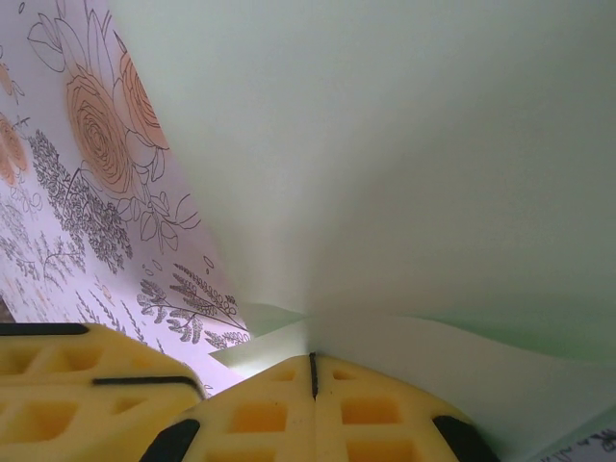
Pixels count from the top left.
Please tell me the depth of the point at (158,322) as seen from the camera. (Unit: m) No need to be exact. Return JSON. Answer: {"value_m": 0.15}
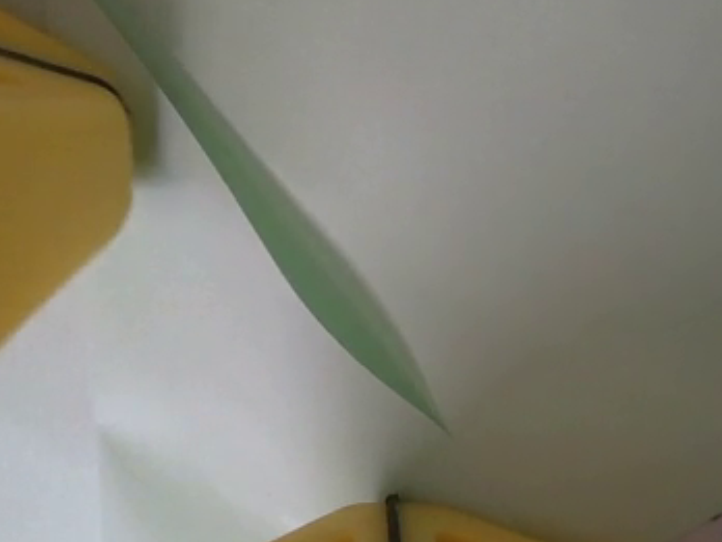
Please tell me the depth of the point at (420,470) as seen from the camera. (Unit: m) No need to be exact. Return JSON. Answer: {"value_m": 0.09}
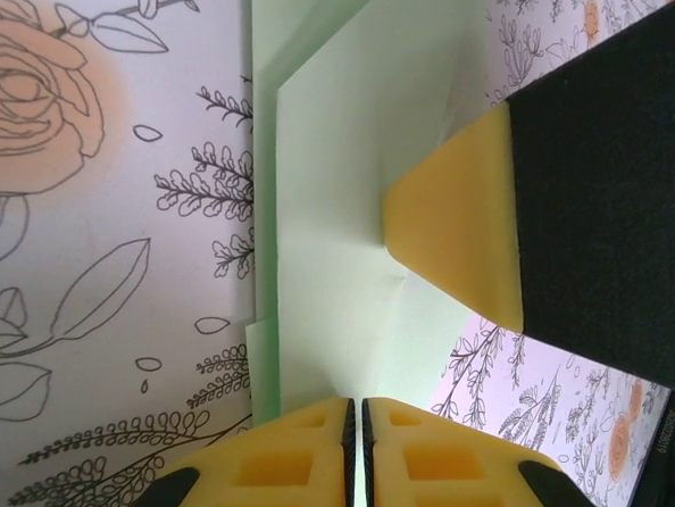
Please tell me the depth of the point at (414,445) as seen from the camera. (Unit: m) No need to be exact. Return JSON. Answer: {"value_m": 0.07}
